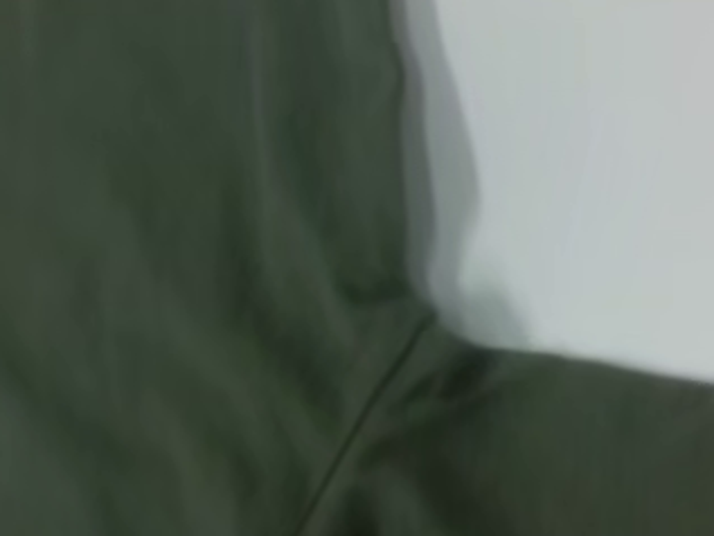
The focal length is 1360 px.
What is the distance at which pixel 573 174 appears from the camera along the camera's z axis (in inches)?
10.88

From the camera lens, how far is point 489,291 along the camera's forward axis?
10.78 inches

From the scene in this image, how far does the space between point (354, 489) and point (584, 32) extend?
106 millimetres

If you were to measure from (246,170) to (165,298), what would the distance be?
0.04 metres

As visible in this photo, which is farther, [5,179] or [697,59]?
[5,179]

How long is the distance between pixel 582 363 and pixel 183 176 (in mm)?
117

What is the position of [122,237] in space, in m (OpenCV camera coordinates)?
(-0.057, -0.008, 0.330)

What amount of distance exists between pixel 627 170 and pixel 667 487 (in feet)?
0.22

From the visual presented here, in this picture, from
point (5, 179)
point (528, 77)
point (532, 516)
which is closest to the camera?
point (532, 516)

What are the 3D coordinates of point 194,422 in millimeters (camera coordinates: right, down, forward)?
(-35, 33, 292)

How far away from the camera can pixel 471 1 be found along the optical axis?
1.015 ft

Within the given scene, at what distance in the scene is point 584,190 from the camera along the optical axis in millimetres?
273

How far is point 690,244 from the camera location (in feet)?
0.84

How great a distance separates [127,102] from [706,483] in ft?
0.60

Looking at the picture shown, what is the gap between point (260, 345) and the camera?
29.1 cm

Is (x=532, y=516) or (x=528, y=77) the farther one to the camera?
(x=528, y=77)

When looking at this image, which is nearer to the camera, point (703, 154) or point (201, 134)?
point (703, 154)

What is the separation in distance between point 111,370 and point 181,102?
7.2 cm

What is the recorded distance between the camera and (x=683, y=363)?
24.7 cm

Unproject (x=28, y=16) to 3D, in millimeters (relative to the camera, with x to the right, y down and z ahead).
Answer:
(-94, -71, 391)

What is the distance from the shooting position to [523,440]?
253 millimetres

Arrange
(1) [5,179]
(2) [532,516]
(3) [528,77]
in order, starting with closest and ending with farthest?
(2) [532,516], (3) [528,77], (1) [5,179]

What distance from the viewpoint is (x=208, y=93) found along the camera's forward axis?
1.104 feet
